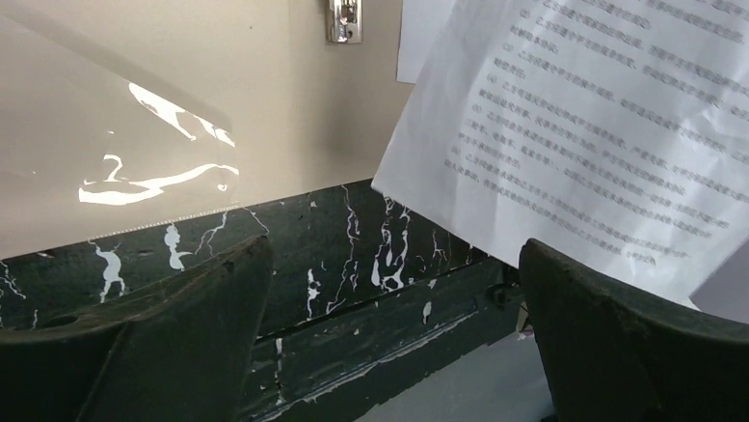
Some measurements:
How far does the arm still need to advance before the fingertips are even with the sheet near (605, 134) in m? A rough figure will do.
0.08 m
What is the forward (approach-axis) distance from the jaw tips to the clip near (344, 25) in m? A rough figure will do.
0.19 m
Tell me which way, left or right, the TCP should go for the clip near (344, 25).
left
For this frame, decide whether the end effector is aligned with the sheet near (605, 134) to within 0.05 m. Yes or no?
no
